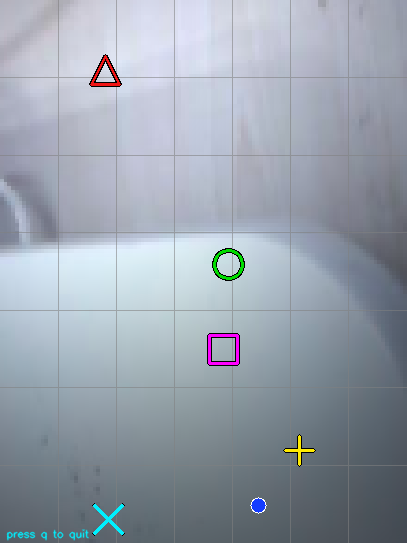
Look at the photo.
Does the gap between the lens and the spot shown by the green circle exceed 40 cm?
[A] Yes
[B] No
[B] No
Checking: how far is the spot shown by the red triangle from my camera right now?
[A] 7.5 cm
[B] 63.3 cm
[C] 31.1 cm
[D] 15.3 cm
[C] 31.1 cm
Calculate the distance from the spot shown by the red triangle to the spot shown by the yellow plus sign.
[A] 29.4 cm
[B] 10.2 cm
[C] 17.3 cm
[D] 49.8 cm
[C] 17.3 cm
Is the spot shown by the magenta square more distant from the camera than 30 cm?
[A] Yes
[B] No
[B] No
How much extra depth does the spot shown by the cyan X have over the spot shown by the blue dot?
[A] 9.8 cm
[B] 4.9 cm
[B] 4.9 cm
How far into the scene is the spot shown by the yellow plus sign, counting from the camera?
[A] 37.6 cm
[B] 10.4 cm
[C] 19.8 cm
[C] 19.8 cm
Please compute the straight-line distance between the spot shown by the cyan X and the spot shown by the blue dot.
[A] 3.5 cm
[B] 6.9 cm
[B] 6.9 cm
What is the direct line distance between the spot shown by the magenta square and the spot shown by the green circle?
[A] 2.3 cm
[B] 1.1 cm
[A] 2.3 cm
